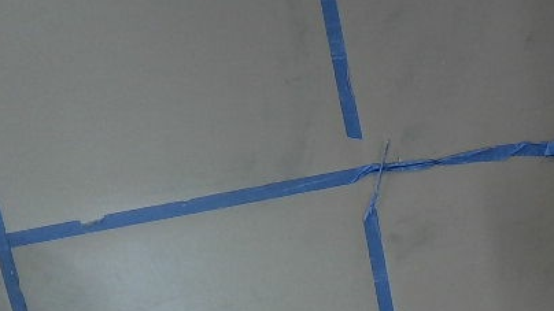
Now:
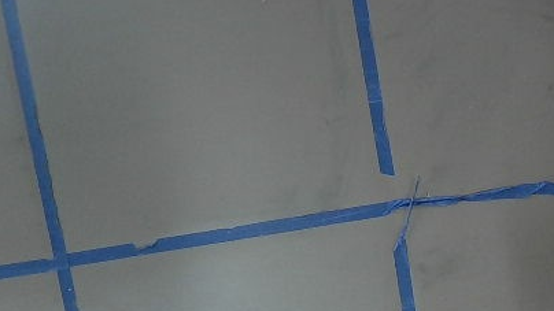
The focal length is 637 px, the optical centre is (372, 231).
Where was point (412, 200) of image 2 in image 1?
[381, 166]
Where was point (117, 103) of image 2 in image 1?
[52, 65]
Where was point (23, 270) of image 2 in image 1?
out of view
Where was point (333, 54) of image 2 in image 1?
[291, 5]
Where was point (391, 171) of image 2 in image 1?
[358, 135]
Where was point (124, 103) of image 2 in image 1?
[60, 65]
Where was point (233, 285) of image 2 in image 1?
[191, 262]
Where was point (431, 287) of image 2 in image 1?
[405, 258]
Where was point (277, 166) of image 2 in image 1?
[234, 131]
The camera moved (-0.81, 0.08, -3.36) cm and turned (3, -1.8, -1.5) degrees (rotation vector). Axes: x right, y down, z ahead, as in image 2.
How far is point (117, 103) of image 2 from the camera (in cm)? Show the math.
Match in image 1: (52, 65)
Lens distortion: small
With the camera's turn undone = (52, 65) rotated by (-3, 1.8, 1.5) degrees = (84, 95)
Shift in x = 84 - 117 = -33 px
Pixels from centre = 84 - 372 = -288 px
Depth = (focal length * move right - pixels from centre * move ahead) / shift = (637 * (-0.81) - (-288) * (-3.36)) / (-33) = (-515.97 - 967.68) / (-33) = -1483.65 / (-33) = 45.0 cm
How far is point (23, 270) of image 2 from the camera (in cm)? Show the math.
Match in image 1: out of view, so can't triangulate
Depth: about 46.2 cm
